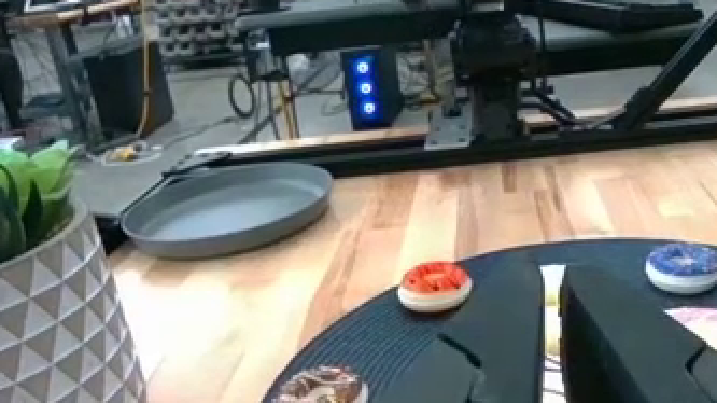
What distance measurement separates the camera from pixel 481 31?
0.709 metres

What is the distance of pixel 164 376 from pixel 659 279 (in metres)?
0.337

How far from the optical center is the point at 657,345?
0.236 ft

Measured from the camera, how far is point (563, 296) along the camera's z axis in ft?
0.288

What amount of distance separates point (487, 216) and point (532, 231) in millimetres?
58

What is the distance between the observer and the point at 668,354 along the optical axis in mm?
70

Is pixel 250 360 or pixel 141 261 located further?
pixel 141 261

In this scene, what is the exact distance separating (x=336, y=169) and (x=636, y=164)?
327 millimetres

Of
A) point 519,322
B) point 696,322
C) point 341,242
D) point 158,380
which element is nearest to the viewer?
point 519,322

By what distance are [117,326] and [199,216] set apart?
32.0 cm

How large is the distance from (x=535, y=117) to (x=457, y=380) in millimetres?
778

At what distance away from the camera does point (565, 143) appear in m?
0.749

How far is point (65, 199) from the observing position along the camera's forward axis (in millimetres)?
425

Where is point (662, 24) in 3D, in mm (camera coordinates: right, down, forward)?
(335, -196, 718)

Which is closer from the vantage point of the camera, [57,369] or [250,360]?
[57,369]

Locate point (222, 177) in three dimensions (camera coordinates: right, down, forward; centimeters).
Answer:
(-13.9, -2.6, 78.3)

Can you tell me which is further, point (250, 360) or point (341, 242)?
point (341, 242)

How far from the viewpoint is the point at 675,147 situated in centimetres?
70.3

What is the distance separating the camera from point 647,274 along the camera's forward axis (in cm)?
48.3

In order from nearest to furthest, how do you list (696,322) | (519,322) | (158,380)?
(519,322) < (696,322) < (158,380)

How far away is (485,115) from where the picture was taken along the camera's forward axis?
76.8 centimetres

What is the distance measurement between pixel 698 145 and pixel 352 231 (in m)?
0.381

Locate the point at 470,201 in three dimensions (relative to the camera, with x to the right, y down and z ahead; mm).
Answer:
(109, 0, 666)
